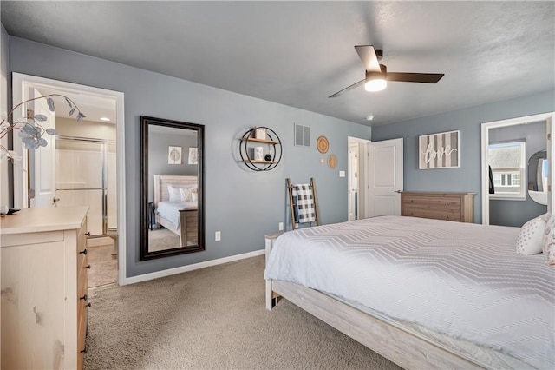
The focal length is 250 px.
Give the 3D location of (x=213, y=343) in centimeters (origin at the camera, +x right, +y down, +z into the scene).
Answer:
(-44, 109, 172)

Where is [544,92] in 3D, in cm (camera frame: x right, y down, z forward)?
(368, -128, 345)

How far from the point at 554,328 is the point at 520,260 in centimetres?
52

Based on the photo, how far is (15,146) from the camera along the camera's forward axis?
85.4 inches

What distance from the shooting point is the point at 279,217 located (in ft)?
13.5

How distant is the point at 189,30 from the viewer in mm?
2096

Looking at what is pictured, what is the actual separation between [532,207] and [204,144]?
576cm

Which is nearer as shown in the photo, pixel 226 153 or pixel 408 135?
pixel 226 153

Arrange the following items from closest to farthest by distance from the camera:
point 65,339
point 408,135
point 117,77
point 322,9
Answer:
point 65,339 < point 322,9 < point 117,77 < point 408,135

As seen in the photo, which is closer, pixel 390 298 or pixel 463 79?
pixel 390 298

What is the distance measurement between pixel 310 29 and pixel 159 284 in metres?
2.92

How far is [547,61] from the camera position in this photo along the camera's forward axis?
8.52ft

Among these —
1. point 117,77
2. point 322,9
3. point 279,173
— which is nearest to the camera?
point 322,9

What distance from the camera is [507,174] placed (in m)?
4.86

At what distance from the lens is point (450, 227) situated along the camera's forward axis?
7.57ft

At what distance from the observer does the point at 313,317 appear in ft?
6.75

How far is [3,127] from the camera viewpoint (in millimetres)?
2020

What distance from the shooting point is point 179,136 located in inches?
122

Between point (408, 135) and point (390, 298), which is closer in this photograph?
point (390, 298)

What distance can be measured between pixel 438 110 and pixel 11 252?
5340 mm

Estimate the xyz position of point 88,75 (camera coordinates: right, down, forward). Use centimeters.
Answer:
(-192, -111, 254)

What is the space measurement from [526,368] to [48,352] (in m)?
1.90

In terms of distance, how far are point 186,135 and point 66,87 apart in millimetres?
1194
